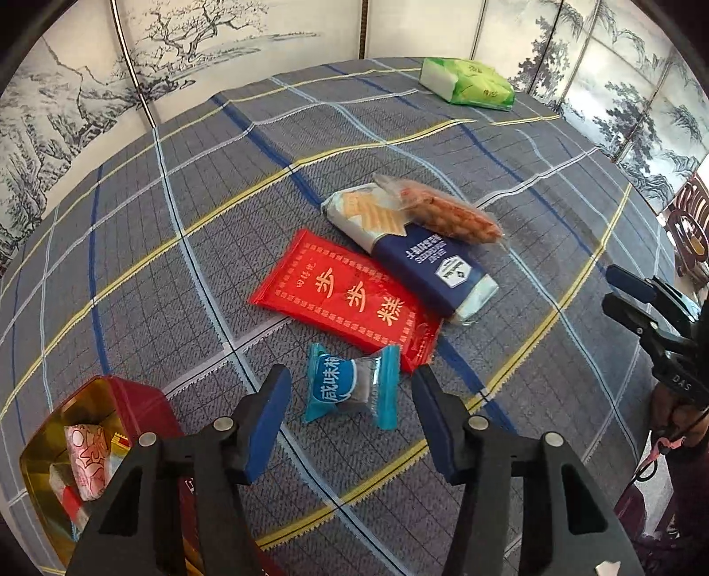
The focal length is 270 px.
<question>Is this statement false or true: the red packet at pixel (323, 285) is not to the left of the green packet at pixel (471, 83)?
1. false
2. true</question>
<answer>1.</answer>
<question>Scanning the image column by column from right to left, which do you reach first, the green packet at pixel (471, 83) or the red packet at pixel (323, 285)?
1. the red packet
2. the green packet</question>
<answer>2.</answer>
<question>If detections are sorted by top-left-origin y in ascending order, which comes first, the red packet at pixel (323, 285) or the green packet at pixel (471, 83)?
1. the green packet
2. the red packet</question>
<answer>1.</answer>
